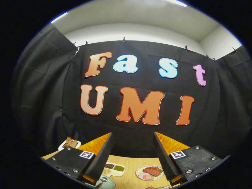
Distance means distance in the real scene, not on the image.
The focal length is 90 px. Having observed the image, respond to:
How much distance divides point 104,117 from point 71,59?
94.6 centimetres

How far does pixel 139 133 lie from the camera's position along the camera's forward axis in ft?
2.21

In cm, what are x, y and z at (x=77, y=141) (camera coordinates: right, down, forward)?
(-36.2, 37.5, 45.7)

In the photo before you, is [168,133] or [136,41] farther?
[136,41]

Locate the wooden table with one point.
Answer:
(128,167)

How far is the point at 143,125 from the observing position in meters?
0.68

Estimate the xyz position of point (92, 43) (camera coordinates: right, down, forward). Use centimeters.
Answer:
(-46.9, -78.1, 90.0)

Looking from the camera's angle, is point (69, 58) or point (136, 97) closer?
point (136, 97)

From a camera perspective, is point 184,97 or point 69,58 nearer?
point 184,97

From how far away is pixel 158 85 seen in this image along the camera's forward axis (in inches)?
27.32

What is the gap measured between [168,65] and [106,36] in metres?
0.95

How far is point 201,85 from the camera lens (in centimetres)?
61.3

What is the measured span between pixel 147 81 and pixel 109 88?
0.35 m

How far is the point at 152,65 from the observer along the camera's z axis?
72.5cm

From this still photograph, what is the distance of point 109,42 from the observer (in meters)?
0.85

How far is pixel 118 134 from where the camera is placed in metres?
0.71

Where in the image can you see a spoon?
(102, 180)

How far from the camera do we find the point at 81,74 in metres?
0.86

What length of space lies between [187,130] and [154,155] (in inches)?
17.22
